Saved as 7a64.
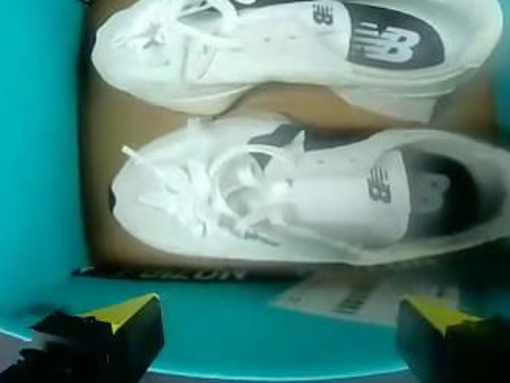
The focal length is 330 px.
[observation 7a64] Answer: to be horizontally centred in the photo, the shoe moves left.
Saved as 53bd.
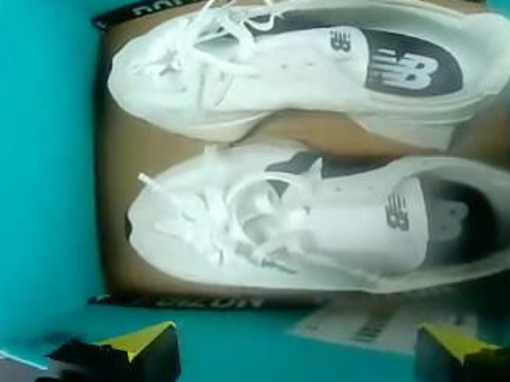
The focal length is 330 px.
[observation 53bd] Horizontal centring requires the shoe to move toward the left.
